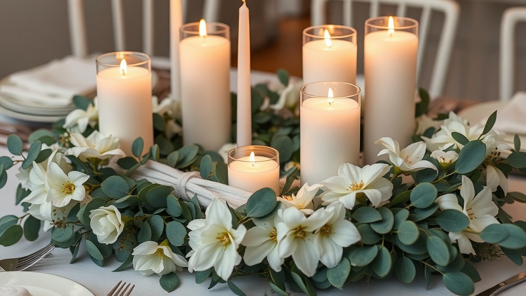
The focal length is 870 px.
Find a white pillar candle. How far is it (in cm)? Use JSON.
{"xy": [389, 82], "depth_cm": 121.4}
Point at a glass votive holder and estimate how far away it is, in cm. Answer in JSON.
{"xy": [126, 98], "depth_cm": 120.9}
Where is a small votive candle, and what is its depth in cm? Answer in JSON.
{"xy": [254, 168], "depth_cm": 108.9}
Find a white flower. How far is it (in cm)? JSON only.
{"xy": [215, 241], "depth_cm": 100.8}
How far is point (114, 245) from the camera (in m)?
1.10
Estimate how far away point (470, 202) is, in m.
1.04
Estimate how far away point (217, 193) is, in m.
1.09
